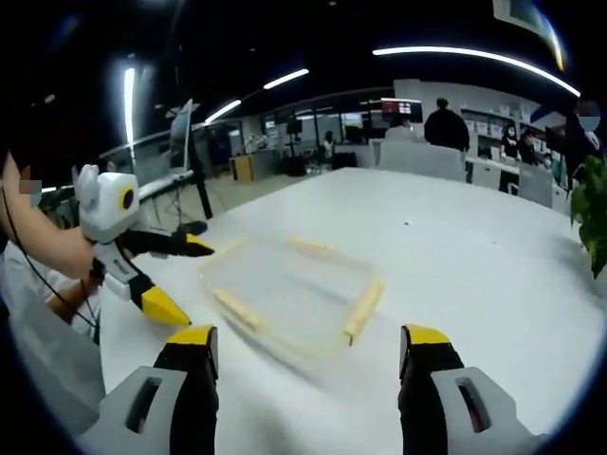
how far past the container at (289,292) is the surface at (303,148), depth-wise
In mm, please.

4537 mm

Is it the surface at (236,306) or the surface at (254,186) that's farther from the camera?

the surface at (254,186)

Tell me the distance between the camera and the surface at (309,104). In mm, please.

4394 mm

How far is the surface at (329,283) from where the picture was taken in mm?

270 mm

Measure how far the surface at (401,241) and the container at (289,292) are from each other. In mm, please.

226 mm

